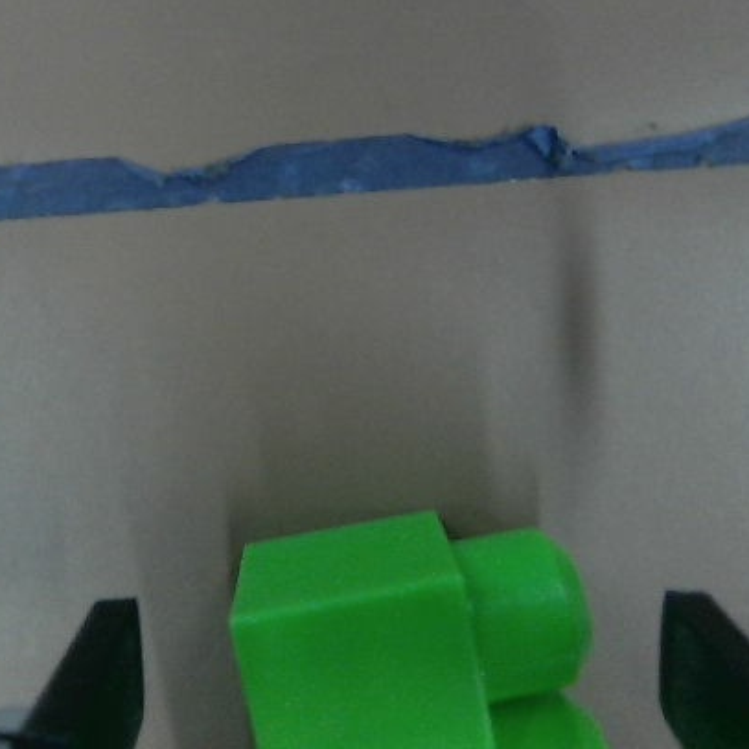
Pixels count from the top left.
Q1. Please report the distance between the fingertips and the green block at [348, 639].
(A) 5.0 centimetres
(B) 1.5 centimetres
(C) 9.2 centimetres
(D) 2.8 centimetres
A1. (D)

